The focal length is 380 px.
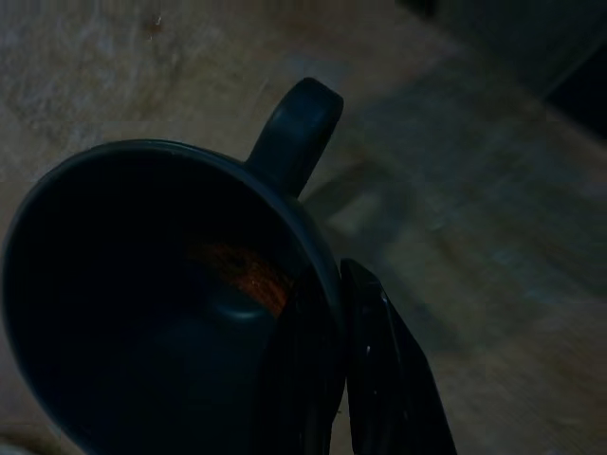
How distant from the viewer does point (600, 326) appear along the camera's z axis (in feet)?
0.40

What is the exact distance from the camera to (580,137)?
0.390 ft

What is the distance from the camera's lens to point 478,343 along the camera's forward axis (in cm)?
13.6

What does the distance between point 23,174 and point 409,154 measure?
0.655 feet

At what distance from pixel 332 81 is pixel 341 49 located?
12 mm

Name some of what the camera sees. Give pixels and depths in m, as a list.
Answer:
- handle (295,122): 0.100 m

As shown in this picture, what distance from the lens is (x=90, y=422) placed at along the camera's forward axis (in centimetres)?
10.5

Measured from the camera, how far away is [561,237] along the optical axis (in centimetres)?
12.3

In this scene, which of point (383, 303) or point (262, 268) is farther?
point (262, 268)

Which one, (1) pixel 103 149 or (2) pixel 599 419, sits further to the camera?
(2) pixel 599 419

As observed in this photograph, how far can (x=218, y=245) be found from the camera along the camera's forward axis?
0.15 meters

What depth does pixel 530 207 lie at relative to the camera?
0.411 ft

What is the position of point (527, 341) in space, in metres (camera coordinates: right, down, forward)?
(0.079, 0.040, 0.131)

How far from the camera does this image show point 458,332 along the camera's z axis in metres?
0.14

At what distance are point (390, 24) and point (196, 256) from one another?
113 mm

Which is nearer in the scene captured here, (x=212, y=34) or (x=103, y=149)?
(x=103, y=149)

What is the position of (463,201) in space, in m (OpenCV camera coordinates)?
(0.056, -0.009, 0.132)

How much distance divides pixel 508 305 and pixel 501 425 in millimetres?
46
